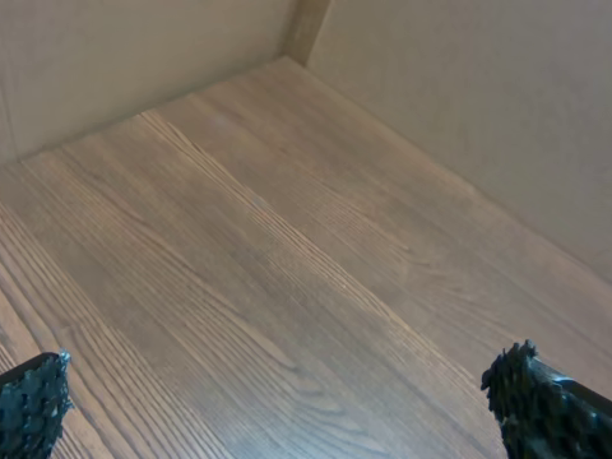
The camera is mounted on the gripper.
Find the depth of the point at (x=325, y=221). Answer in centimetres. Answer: 64.8 centimetres
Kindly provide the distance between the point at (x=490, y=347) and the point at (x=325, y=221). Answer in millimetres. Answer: 292 millimetres
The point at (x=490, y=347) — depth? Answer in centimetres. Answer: 60.2 centimetres
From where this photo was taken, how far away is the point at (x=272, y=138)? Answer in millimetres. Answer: 731 millimetres
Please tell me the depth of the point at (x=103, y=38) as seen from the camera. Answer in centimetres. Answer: 52.6 centimetres
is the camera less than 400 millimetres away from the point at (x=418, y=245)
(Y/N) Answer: N
